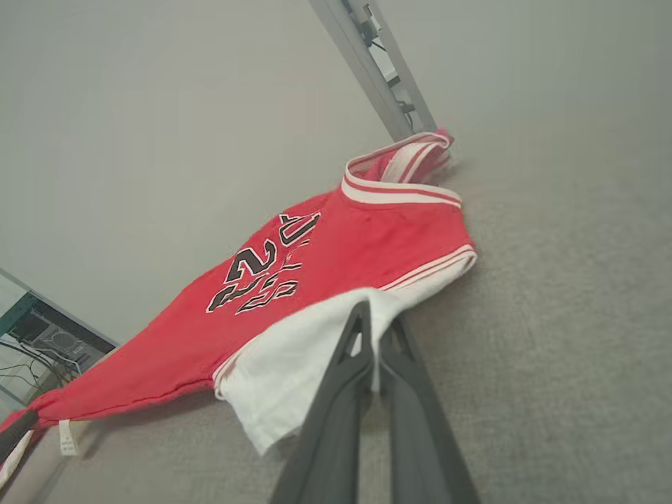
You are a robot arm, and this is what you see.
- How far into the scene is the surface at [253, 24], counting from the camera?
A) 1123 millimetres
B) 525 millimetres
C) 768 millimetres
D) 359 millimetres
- B
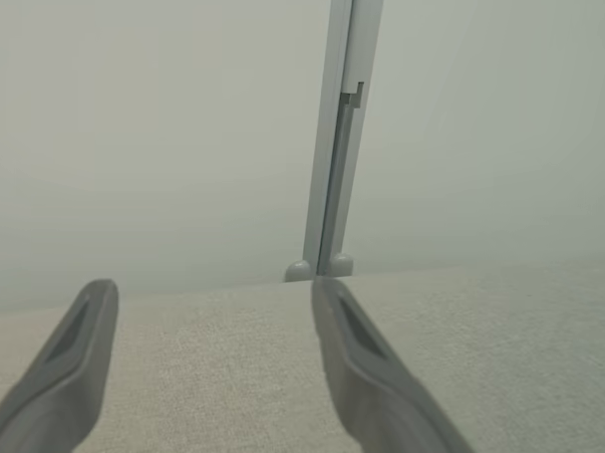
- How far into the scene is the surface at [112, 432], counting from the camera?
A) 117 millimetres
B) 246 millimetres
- B
